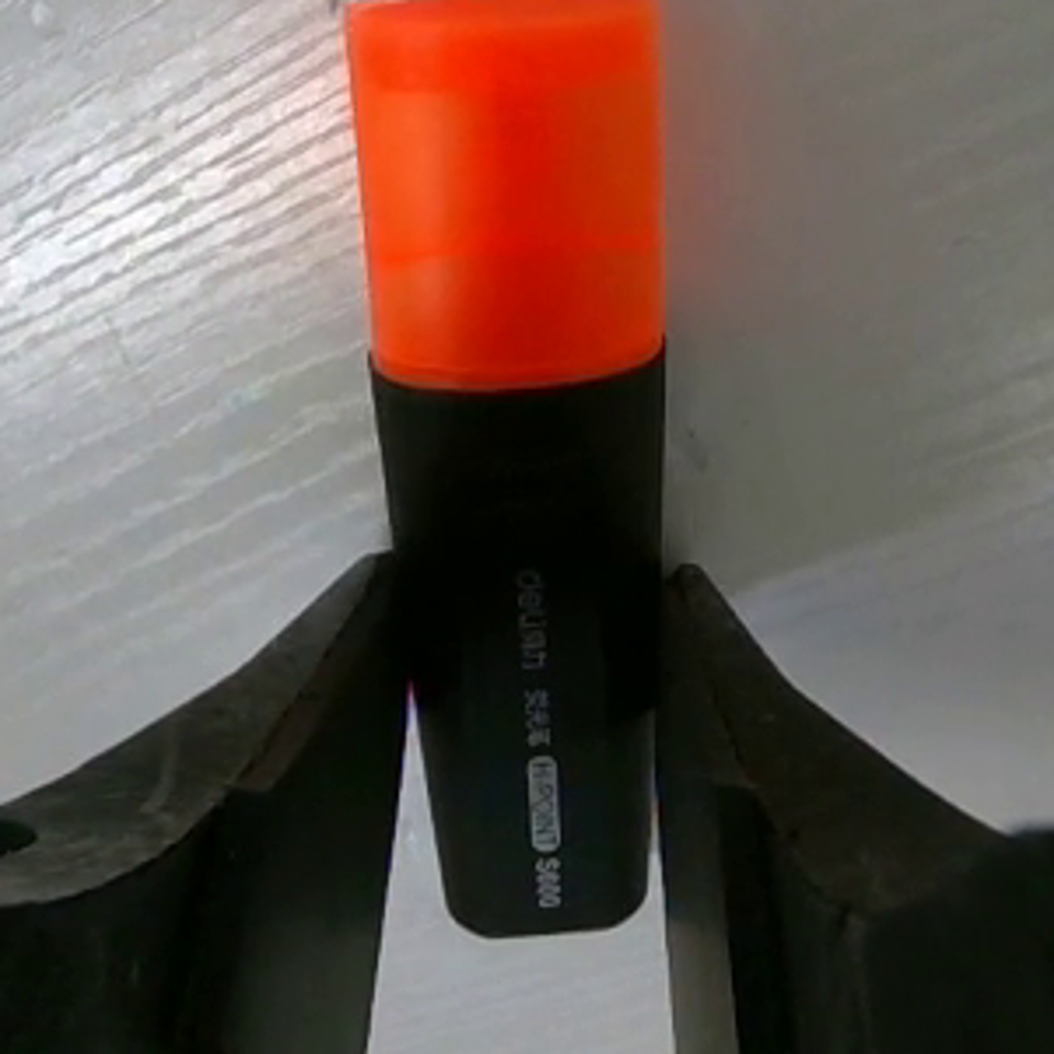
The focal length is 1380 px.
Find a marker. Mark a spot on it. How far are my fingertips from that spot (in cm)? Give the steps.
Where the fingertips would meet: at (530, 591), depth ≈ 14.9 cm
Marker: at (502, 99), depth ≈ 11.0 cm
Ahead = object depth - fingertip depth = 11.0 - 14.9 = -3.9 cm
Right of the fingertips ≈ -0.1 cm
Down from the fingertips ≈ -4.4 cm
Straight-line distance = √(ahead² + right² + down²) = √((-3.9)² + (-0.1)² + (-4.4)²) = 5.9 cm
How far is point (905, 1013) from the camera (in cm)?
3.9
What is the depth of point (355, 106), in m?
0.12
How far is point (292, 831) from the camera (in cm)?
8.6
